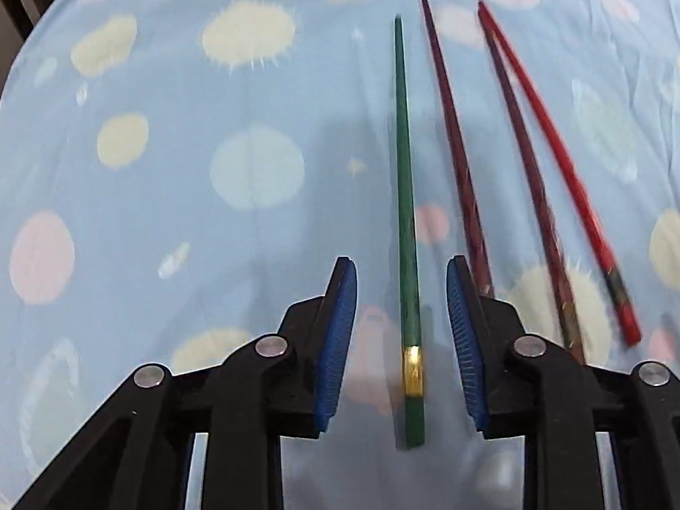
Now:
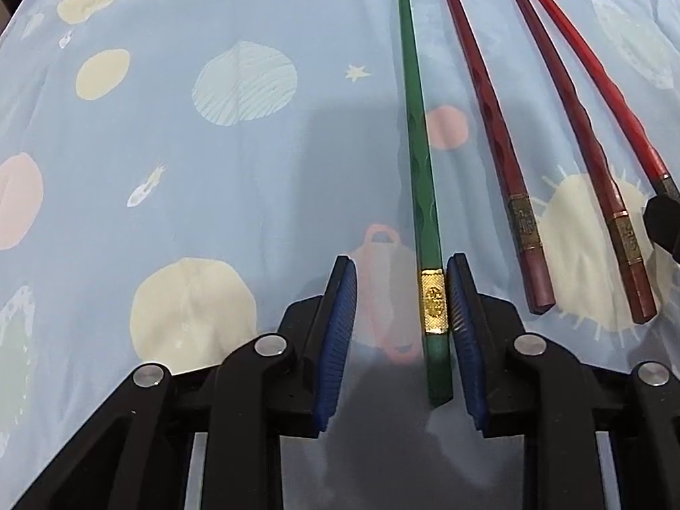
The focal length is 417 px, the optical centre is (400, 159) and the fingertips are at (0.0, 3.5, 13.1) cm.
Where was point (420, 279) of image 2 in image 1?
[403, 354]
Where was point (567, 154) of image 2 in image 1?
[529, 247]
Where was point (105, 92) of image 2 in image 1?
[127, 162]
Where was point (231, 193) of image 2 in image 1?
[249, 274]
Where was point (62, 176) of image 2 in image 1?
[91, 240]
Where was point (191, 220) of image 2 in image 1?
[216, 296]
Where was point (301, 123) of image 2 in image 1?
[307, 214]
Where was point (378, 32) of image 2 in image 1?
[375, 123]
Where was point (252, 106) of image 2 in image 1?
[265, 193]
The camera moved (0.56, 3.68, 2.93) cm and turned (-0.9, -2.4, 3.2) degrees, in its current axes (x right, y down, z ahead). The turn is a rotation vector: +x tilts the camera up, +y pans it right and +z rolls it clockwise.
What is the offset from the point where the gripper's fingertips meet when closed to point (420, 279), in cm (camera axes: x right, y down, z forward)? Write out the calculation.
In image 1: (403, 354)
Lens distortion: too large to triangulate
Estimated depth ~ 12.1 cm
Right of the camera = (x - centre x) * depth / focal length = (420 - 400) * 12.1 / 417 = 0.6 cm
Down from the camera = (y - centre y) * depth / focal length = (279 - 159) * 12.1 / 417 = 3.5 cm
From the fingertips = (right, down, depth) - fingertips = (0.6, 3.5, 12.1) - (0.0, 3.5, 13.1) = (0.6, 0.0, -1.0) cm
Between the fingers? yes
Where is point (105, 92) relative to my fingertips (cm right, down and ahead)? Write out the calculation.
In image 1: (127, 162)
Lens distortion: too large to triangulate
Estimated depth ~ 15.8 cm
Right of the camera ~ -13.9 cm
Down from the camera ~ -3.2 cm
From the fingertips = (right, down, depth) - fingertips = (-13.9, -3.2, 15.8) - (0.0, 3.5, 13.1) = (-13.9, -6.7, 2.7) cm
Between the fingers? no
